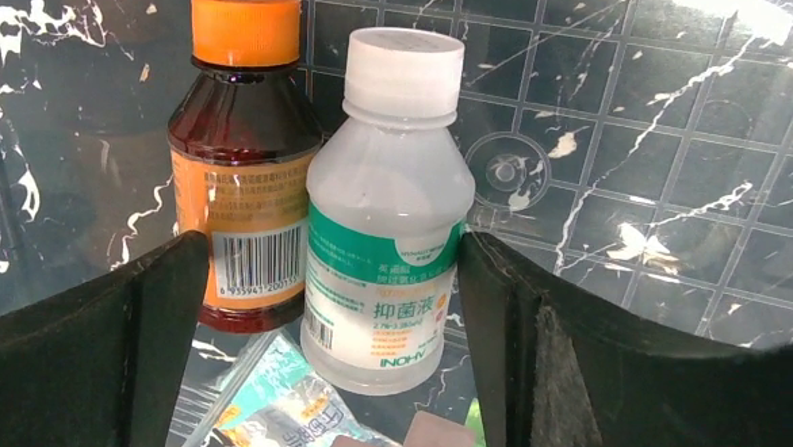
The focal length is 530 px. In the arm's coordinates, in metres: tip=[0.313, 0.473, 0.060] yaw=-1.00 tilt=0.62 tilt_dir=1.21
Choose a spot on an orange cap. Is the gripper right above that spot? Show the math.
Orange cap: at (245, 30)
Spot straight below the gripper: (332, 239)
Error right in the picture ≈ -0.021 m
Error up in the picture ≈ 0.056 m
Picture right, in the arm's axes = (cos(yaw), sin(yaw)) = (cos(-1.00), sin(-1.00)) = (0.540, -0.841)
Picture up, in the arm's axes = (-sin(yaw), cos(yaw)) = (0.841, 0.540)
Move = error right × picture right + error up × picture up = -0.021 × (0.540, -0.841) + 0.056 × (0.841, 0.540) = (0.036, 0.048) m
New position = tip + move = (0.313, 0.473) + (0.036, 0.048) = (0.349, 0.521) m
Distance to move = √(0.036² + 0.048²) = 0.060 m
Lined up (within 0.02 m)? 0.060 ≥ 0.02, so no
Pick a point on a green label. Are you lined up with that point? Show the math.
Green label: at (367, 248)
Spot straight below the gripper: (332, 239)
Error right in the picture ≈ 0.015 m
Error up in the picture ≈ 0.006 m
Picture right, in the arm's axes = (cos(yaw), sin(yaw)) = (cos(-1.00), sin(-1.00)) = (0.540, -0.841)
Picture up, in the arm's axes = (-sin(yaw), cos(yaw)) = (0.841, 0.540)
Move = error right × picture right + error up × picture up = 0.015 × (0.540, -0.841) + 0.006 × (0.841, 0.540) = (0.013, -0.009) m
New position = tip + move = (0.313, 0.473) + (0.013, -0.009) = (0.326, 0.464) m
Distance to move = √(0.013² + (-0.009)²) = 0.016 m
Lined up (within 0.02 m)? 0.016 < 0.02, so yes
